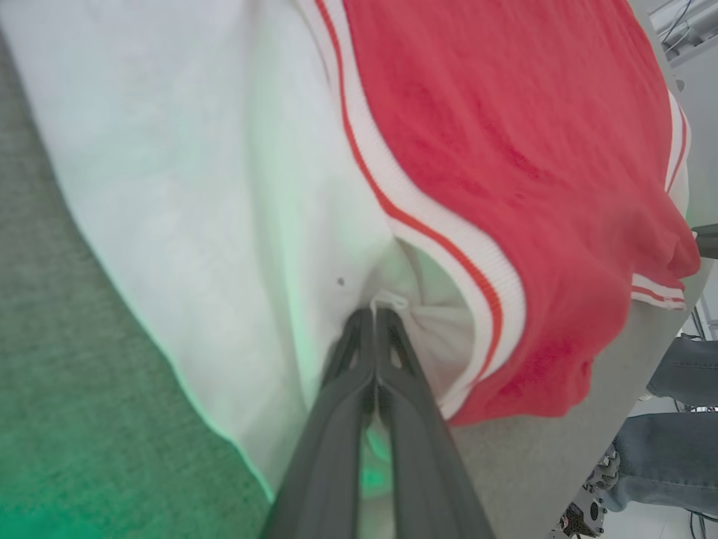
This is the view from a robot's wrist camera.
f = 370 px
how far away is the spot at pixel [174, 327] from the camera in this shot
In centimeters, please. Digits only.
7.7
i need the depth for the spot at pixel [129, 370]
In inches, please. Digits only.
2.9
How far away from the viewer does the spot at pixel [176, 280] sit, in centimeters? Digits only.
7.9
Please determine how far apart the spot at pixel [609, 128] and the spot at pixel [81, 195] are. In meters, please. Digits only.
0.233
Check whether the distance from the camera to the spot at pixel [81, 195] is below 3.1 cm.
Nope.
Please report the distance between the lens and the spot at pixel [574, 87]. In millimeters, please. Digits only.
178
